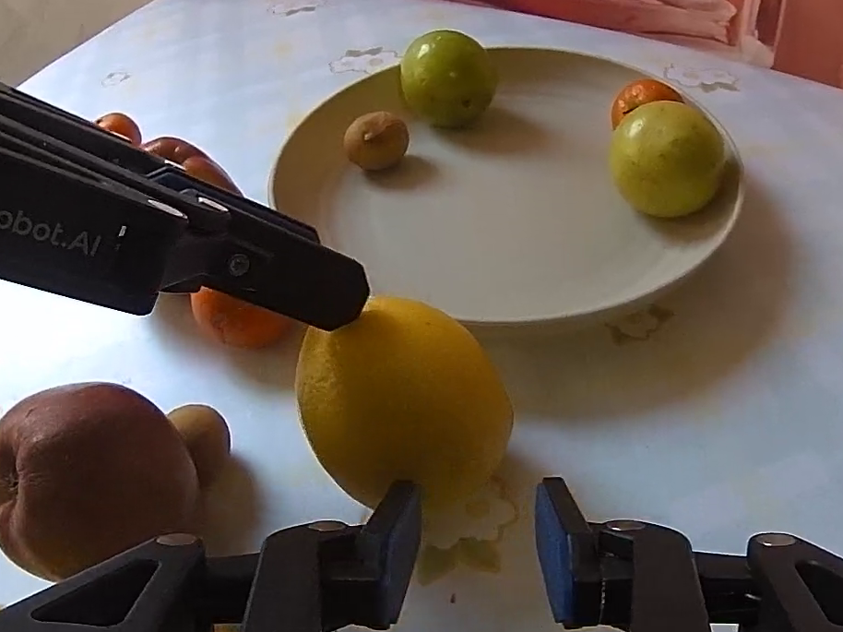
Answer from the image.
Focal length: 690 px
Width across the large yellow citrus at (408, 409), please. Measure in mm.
46 mm.

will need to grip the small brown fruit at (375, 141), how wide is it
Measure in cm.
2.9 cm.

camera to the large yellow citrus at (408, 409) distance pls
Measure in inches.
5.8 in.

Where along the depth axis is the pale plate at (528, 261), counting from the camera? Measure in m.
0.265 m.

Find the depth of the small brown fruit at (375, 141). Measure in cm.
29.3 cm.

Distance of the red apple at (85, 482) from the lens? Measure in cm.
15.4 cm.

